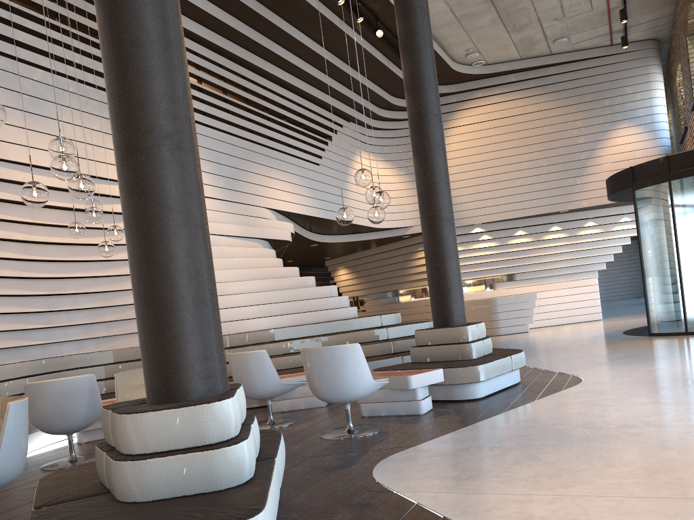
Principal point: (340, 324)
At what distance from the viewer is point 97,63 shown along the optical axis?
6924 millimetres

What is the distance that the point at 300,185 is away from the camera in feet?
35.9

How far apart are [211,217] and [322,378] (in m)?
4.55

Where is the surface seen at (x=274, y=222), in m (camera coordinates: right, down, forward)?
(-1.11, -1.72, 10.02)

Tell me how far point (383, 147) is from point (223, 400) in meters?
12.8

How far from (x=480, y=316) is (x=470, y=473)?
1144 cm

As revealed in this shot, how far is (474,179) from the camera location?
1412cm

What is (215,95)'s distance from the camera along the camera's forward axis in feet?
29.6

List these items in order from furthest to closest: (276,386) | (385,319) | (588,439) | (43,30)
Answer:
(385,319) > (43,30) > (276,386) > (588,439)

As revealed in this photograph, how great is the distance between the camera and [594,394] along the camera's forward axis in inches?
211

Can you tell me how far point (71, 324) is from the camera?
708 centimetres

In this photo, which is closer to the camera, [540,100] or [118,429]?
[118,429]

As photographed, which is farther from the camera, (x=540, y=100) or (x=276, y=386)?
(x=540, y=100)

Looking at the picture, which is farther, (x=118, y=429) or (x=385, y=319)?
(x=385, y=319)

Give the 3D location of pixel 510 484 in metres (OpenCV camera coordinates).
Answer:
(0.90, 0.84, 3.14)

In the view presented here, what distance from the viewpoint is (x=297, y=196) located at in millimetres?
10820

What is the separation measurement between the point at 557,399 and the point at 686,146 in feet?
33.0

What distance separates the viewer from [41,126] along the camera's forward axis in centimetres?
616

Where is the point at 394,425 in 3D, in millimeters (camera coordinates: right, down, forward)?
(463, 866, 5118)

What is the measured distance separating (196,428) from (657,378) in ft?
16.3

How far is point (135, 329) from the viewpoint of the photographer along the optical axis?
7.50 m

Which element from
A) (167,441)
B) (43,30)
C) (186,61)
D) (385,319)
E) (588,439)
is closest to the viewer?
(167,441)

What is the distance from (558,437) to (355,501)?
1.60 meters
